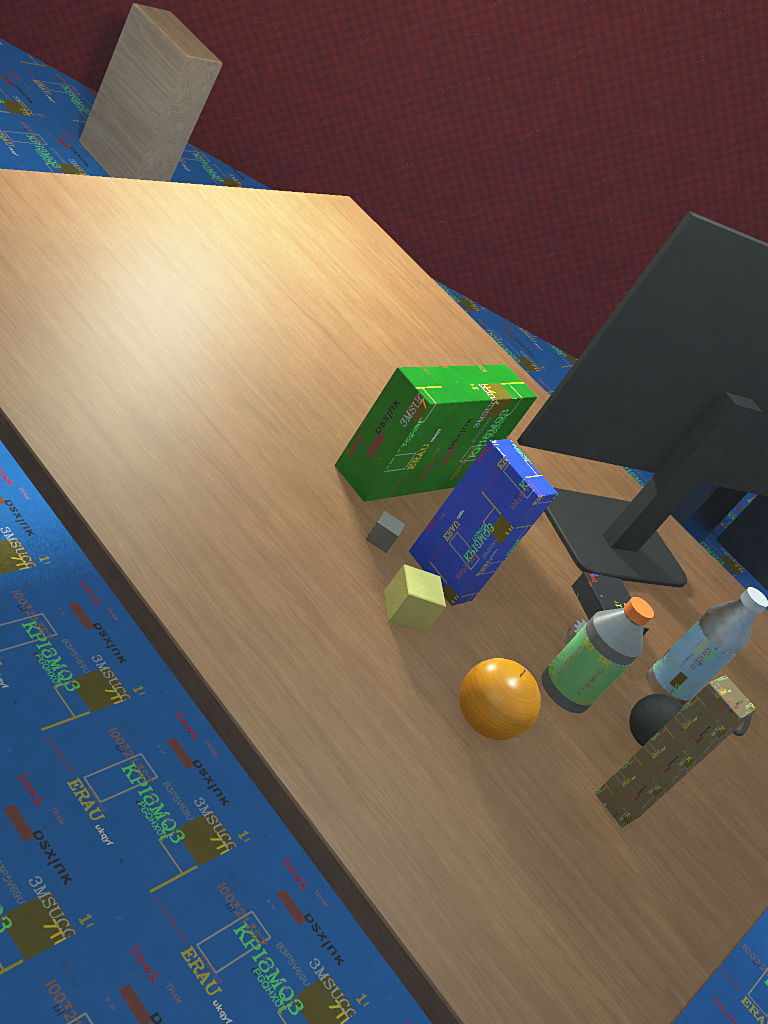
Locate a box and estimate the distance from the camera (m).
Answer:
[675, 750], 1.134 m

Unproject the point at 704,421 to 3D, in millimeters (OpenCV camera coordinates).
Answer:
(418, -118, 1485)

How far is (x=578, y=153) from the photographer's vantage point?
378.0 cm

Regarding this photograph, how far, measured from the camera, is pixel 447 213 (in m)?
3.932

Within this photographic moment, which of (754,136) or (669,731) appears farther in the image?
(754,136)

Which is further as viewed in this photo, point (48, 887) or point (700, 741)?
point (48, 887)

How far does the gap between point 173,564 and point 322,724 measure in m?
0.220

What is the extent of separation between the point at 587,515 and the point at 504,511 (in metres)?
0.406

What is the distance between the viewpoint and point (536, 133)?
3.753m

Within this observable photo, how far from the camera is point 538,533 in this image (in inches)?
60.68

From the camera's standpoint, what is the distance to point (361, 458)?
1377 millimetres

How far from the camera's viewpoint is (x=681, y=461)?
4.948 ft

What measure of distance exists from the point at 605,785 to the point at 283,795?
377 mm

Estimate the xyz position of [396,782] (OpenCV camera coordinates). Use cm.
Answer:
(1.2, 25.4, 107.0)

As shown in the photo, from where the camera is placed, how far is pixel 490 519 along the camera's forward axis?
126.8 cm

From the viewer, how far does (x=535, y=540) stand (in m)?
1.524

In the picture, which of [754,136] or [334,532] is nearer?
[334,532]

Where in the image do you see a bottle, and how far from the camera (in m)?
(706, 647), 1.348 m

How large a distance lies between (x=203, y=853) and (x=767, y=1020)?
1.190 metres
